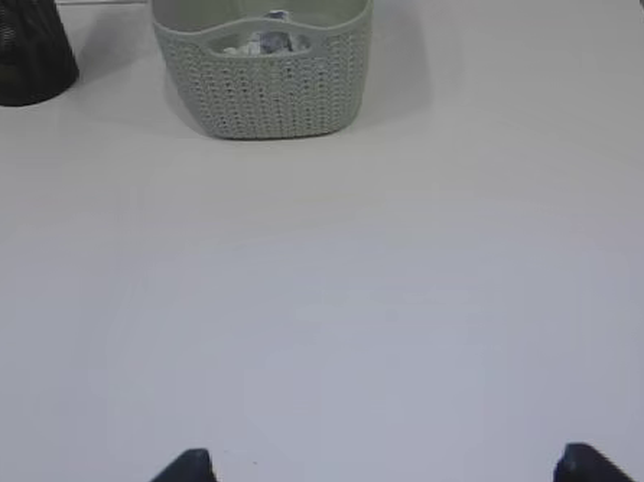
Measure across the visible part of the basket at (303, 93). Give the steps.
Physical size ≈ 13.7 cm
Opposite edges: (168, 69), (366, 69)
Apparent size = 366 - 168 = 198 px
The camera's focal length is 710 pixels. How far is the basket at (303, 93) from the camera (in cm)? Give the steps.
Depth = focal length · physical size / apparent size = 710 · 13.7 / 198 = 49.1 cm
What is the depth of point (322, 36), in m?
0.465
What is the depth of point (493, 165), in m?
0.518
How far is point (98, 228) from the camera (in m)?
0.482
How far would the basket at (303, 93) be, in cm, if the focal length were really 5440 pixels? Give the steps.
Depth = focal length · physical size / apparent size = 5440 · 13.7 / 198 = 376.4 cm
